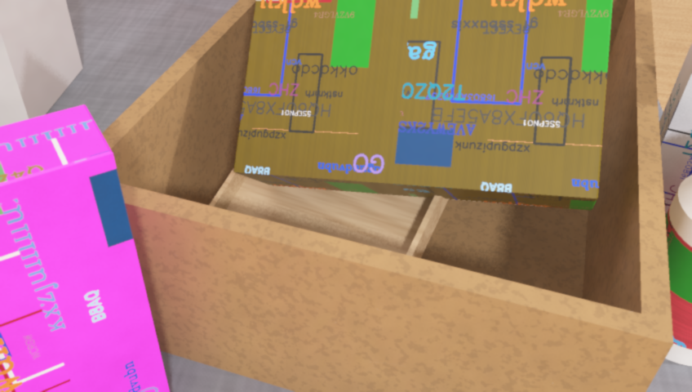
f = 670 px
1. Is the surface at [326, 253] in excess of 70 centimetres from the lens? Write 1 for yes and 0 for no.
0
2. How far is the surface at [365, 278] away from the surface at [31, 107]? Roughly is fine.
39 centimetres
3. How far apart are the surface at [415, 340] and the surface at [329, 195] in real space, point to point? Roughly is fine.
14 centimetres
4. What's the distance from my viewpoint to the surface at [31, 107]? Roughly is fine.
57 centimetres
